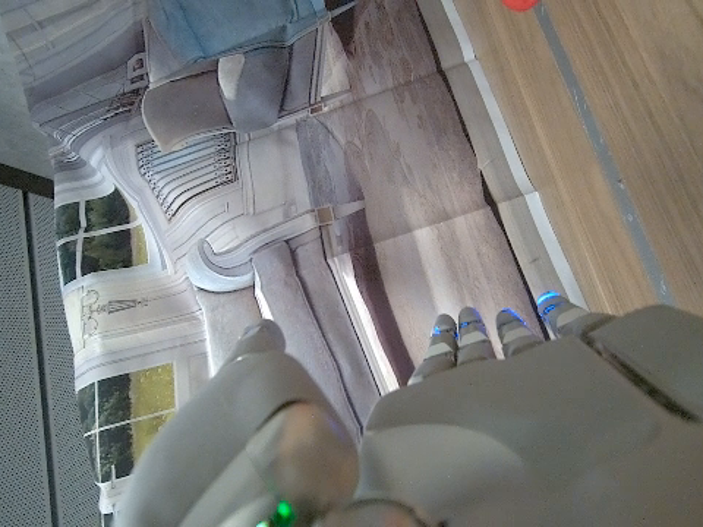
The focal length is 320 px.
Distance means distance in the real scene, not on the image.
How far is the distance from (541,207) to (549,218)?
0.070 feet

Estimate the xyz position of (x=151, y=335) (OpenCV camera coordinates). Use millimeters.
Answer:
(-360, 124, 634)

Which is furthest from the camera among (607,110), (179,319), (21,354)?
(21,354)

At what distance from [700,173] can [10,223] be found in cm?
177.3

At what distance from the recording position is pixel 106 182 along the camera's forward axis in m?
0.738

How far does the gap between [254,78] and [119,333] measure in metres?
0.487

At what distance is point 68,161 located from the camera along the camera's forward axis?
2.517 feet

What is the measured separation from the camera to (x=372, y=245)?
1.455ft

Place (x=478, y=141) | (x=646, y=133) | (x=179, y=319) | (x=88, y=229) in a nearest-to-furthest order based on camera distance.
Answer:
(x=646, y=133)
(x=478, y=141)
(x=179, y=319)
(x=88, y=229)

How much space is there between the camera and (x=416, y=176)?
46.0 cm

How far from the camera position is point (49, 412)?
3.820 feet

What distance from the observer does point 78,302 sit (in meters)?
0.673

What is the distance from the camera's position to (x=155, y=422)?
0.583m

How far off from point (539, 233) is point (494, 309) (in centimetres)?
10.8

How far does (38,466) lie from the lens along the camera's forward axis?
3.591 feet

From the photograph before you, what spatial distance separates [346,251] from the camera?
0.450m

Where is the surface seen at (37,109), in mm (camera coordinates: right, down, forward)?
(-666, -302, 795)

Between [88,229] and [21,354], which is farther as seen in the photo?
[21,354]

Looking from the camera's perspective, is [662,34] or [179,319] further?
[179,319]

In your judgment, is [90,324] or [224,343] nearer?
[224,343]

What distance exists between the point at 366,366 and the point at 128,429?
43.1 cm

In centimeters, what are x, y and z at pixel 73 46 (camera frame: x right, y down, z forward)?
(-59.7, -43.3, 80.4)

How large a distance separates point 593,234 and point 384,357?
0.903 feet
